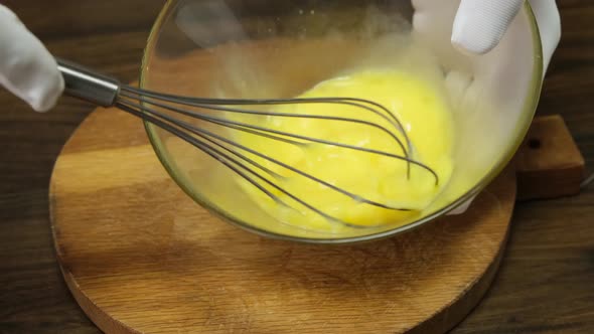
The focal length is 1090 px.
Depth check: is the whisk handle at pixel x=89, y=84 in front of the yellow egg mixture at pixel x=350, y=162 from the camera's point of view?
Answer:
yes
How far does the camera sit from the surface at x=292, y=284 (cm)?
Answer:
Maybe 57.9 centimeters.
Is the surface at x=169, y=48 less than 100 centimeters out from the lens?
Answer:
yes
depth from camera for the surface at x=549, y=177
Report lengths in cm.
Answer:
Roughly 62.9 centimeters.
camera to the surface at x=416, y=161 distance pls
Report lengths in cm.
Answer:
Around 61.0 centimeters.
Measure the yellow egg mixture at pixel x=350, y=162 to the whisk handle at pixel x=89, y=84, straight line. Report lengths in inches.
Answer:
About 7.0 inches apart.
